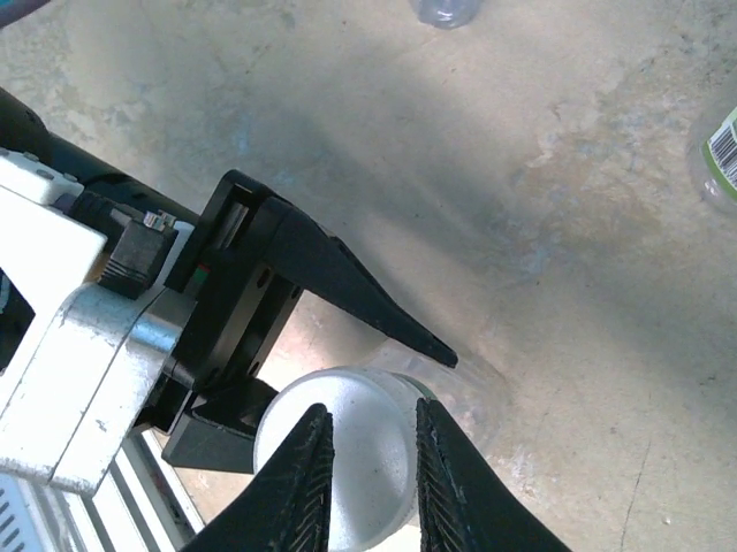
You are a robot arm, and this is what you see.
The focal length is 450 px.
> How far do you reckon point <624, 213> is from point <433, 212>?
A: 8.4 inches B: 4.2 inches C: 17.0 inches
B
> Say which is nearer to the lens: point <433, 212> or point <259, 85>.
A: point <259, 85> B: point <433, 212>
B
> Point <446, 300> is how far from point <24, 290>?
A: 56.4 inches B: 15.6 inches C: 29.6 inches D: 8.2 inches
D
